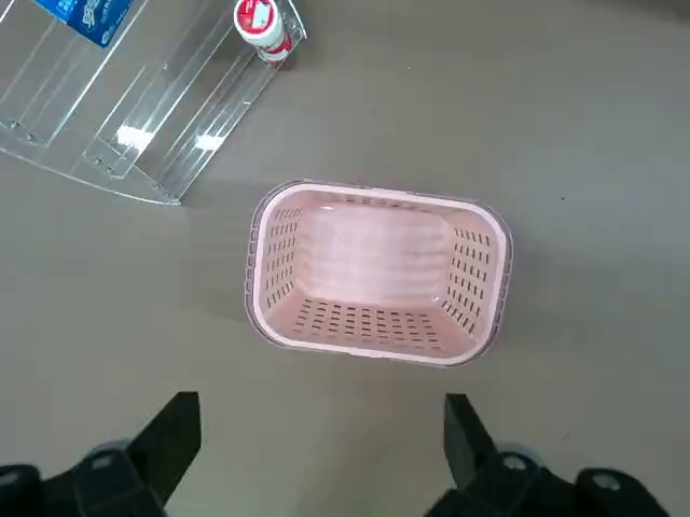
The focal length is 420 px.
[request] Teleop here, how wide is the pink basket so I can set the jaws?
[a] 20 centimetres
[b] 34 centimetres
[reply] [a]
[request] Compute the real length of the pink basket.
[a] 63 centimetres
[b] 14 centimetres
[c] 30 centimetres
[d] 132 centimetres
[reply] [c]
